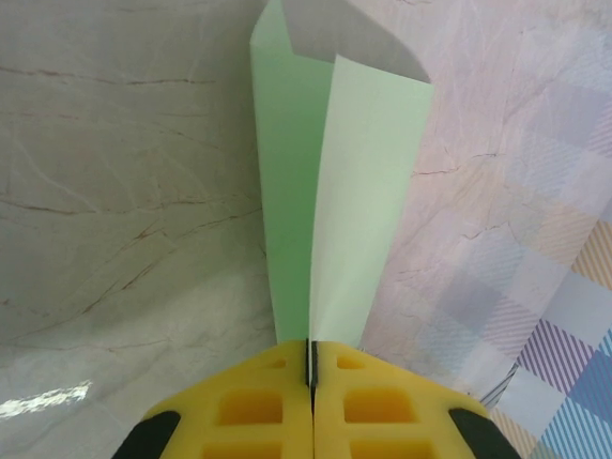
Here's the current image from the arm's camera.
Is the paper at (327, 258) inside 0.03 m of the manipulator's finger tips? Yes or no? No
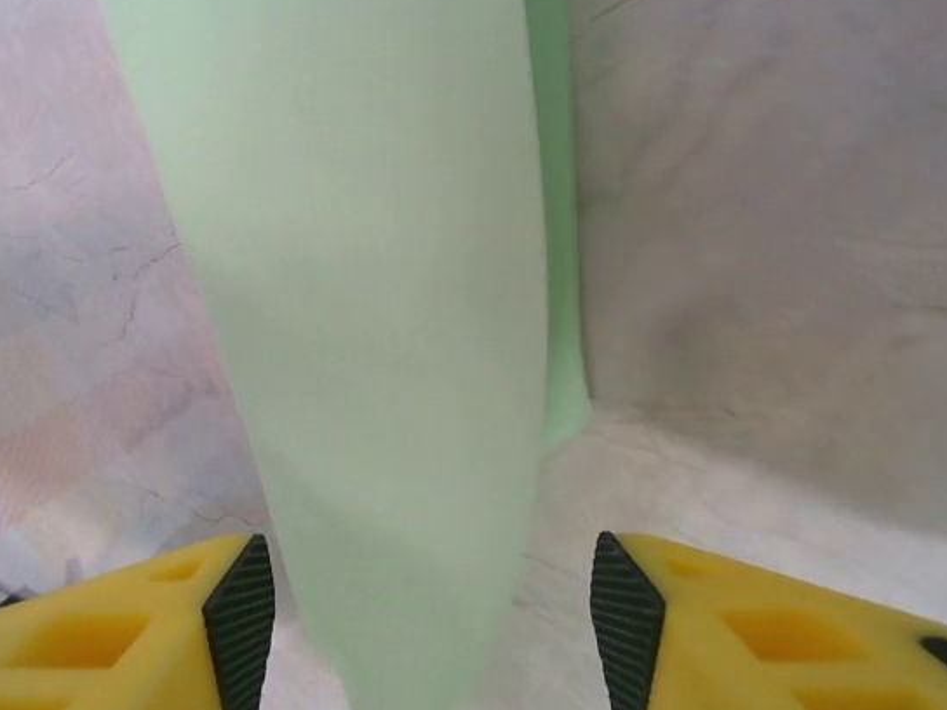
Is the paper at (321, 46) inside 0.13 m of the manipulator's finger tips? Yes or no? Yes
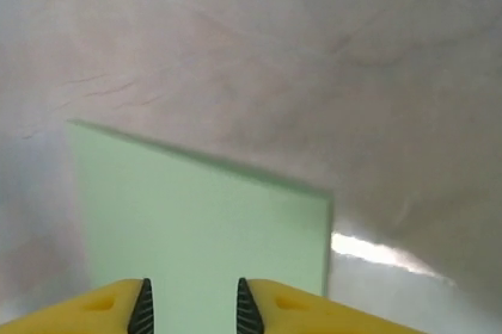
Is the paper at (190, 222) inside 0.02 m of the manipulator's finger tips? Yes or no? No
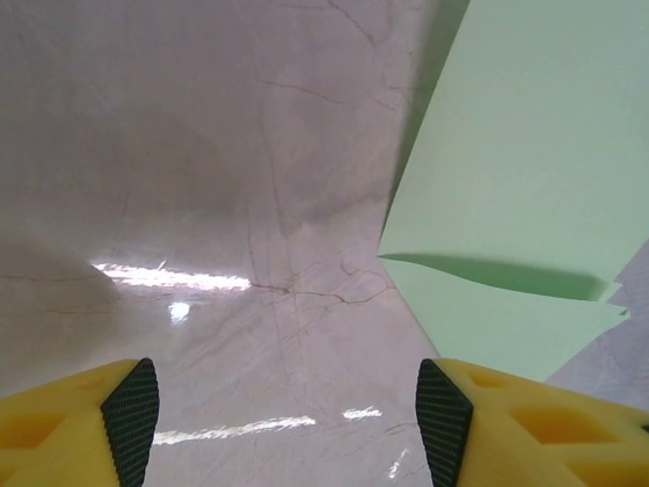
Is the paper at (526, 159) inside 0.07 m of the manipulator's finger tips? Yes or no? No
